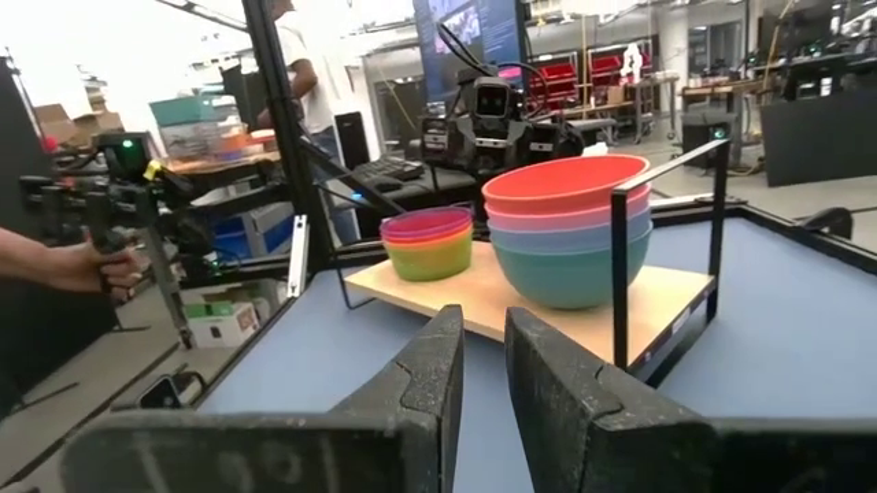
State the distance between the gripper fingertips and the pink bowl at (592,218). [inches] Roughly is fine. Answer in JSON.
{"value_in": 10}
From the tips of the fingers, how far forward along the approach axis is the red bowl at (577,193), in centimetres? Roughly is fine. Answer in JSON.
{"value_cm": 23}
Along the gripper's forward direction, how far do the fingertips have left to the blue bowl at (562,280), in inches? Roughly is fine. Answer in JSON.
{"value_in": 10}
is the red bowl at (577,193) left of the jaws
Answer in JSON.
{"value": false}
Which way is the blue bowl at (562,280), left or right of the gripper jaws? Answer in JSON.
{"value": "right"}
